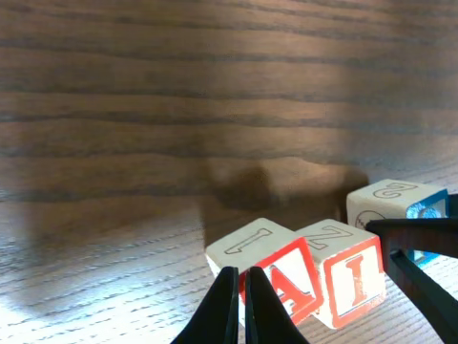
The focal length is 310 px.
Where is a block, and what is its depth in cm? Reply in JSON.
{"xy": [346, 253], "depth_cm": 11.6}
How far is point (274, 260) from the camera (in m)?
0.104
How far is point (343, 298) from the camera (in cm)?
11.7
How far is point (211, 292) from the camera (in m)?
0.075
